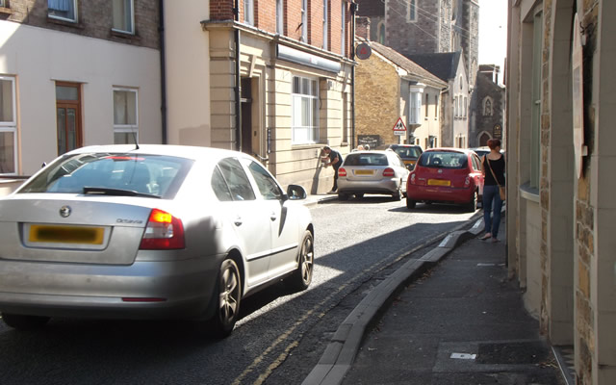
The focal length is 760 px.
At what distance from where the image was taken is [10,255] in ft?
18.9

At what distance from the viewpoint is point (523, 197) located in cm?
845

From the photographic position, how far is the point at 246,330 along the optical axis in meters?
6.93

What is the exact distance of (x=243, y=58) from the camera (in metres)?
21.9

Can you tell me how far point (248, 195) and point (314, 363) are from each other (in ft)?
6.55

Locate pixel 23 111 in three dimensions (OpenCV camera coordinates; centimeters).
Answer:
(-569, -163, 1529)

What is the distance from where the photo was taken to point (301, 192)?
8.56 m

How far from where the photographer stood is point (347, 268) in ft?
35.4

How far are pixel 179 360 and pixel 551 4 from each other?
408cm

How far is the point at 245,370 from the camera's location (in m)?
5.74

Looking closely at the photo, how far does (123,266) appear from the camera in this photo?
5.66 m

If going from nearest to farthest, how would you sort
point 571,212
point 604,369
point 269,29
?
point 604,369 → point 571,212 → point 269,29

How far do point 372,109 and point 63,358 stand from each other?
42769mm

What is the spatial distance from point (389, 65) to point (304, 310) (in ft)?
131

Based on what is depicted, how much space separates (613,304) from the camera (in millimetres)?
3904

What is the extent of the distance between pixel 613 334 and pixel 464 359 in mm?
2091

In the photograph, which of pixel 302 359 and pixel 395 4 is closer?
pixel 302 359

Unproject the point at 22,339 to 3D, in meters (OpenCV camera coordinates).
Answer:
(-2.36, 1.22, 6.33)

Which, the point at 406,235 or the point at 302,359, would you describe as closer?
the point at 302,359

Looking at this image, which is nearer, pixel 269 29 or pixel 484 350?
pixel 484 350

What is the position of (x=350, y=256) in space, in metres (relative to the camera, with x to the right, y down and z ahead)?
(0.67, 1.00, 11.93)

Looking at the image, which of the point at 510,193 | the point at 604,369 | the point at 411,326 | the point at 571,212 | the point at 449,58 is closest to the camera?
the point at 604,369

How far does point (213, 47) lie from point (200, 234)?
15.5 metres
